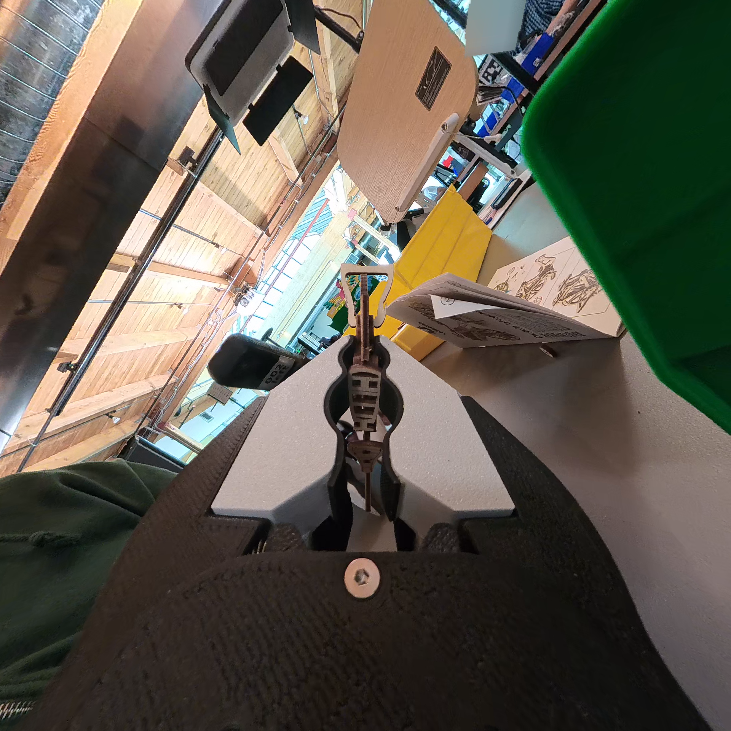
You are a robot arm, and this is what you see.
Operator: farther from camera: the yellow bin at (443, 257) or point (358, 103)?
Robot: point (358, 103)
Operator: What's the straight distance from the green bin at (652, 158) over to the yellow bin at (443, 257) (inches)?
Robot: 14.7 inches
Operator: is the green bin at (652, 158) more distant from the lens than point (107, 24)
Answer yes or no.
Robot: no
